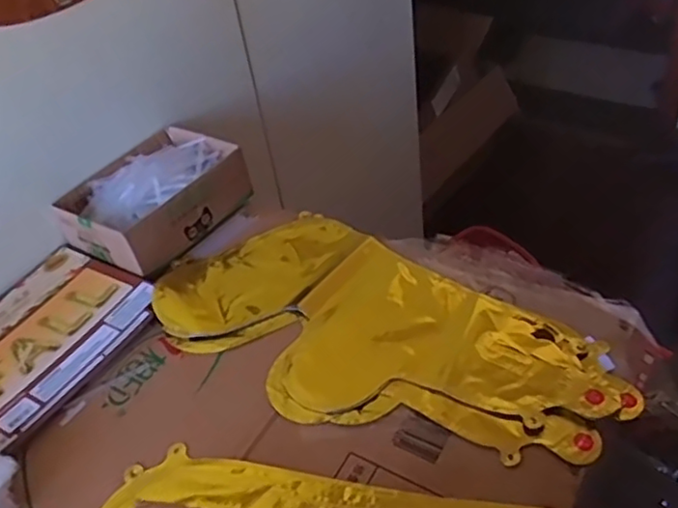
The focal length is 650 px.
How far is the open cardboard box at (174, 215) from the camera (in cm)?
74.0
